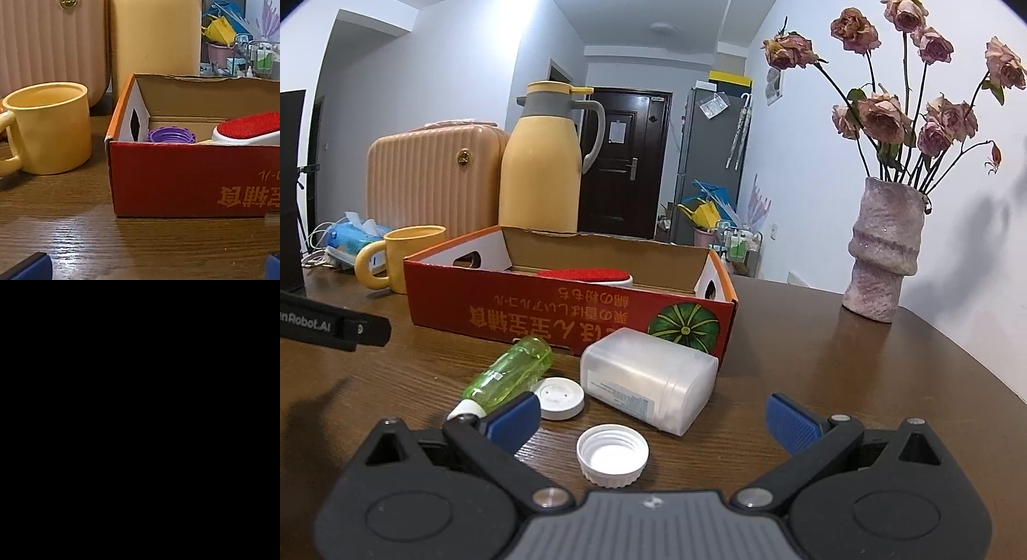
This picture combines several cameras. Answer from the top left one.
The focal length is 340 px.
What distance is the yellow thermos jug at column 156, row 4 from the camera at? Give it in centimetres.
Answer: About 43.9 cm.
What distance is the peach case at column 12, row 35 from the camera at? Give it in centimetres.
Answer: About 44.5 cm.
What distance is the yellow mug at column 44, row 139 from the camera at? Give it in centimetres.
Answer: About 32.9 cm.
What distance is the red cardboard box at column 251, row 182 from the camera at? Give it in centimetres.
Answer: About 25.4 cm.
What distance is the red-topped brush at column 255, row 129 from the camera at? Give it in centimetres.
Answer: About 36.9 cm.
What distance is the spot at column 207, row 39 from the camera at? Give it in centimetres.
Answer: About 275.5 cm.
